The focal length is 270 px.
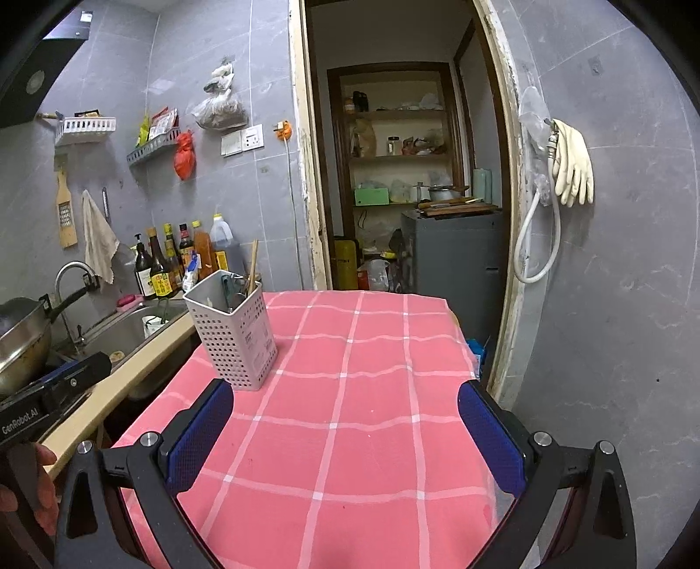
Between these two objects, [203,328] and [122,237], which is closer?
[203,328]

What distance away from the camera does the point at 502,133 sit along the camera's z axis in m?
0.68

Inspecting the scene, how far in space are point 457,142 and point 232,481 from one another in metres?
2.17

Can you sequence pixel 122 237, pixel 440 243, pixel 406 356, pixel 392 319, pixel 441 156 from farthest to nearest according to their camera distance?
pixel 441 156 > pixel 440 243 > pixel 122 237 > pixel 392 319 > pixel 406 356

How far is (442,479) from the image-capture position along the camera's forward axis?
0.22m

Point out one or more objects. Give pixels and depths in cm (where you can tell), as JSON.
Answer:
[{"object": "grey cabinet", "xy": [455, 258], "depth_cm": 117.4}, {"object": "wok", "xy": [20, 342]}]

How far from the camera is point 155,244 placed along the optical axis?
0.77 meters

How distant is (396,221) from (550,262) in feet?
4.79

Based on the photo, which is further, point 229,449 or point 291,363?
point 291,363

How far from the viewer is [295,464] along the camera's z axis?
0.26m

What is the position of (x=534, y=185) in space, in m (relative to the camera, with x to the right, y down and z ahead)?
(0.593, -0.377, 0.627)

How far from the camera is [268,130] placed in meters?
0.74

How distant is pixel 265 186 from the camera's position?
82.5 centimetres

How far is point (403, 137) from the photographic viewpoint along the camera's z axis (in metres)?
1.79

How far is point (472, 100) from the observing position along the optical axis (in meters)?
1.22

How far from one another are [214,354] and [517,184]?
3.156 feet

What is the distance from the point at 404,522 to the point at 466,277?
3.927 ft

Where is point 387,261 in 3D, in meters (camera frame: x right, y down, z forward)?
(0.309, -0.328, 1.950)
